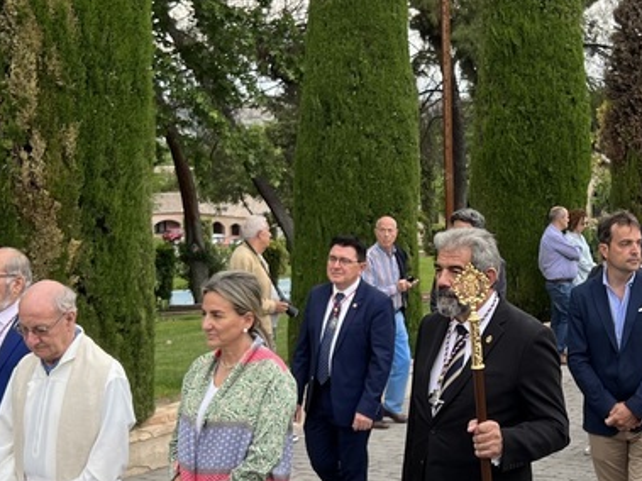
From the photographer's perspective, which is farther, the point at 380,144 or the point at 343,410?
the point at 380,144

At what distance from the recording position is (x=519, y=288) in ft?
55.0

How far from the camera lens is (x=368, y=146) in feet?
47.7

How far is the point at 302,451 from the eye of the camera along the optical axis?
11.2 metres

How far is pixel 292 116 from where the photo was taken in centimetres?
2883

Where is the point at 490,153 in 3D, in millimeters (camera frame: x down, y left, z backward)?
(-1256, -2440, -17030)

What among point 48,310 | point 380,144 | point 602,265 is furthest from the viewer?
point 380,144

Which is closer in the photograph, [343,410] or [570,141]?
[343,410]

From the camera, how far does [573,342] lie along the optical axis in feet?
22.5

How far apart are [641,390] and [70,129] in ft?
17.6

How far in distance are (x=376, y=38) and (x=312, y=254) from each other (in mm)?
2796

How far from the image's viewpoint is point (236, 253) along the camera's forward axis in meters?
11.4

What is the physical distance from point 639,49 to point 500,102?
3.95 metres

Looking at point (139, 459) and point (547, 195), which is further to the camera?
point (547, 195)

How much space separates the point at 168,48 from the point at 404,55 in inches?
377

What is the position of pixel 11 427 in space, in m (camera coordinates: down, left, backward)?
(0.78, 1.28, -5.14)

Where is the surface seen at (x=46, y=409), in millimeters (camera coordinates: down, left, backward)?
(688, 1108, -5012)

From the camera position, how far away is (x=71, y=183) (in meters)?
9.80

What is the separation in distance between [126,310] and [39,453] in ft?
17.4

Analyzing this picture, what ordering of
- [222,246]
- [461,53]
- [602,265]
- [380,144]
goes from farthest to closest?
[222,246], [461,53], [380,144], [602,265]

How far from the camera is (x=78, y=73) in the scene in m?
9.87

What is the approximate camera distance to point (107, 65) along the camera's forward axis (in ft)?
33.1

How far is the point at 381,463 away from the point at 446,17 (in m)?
10.4
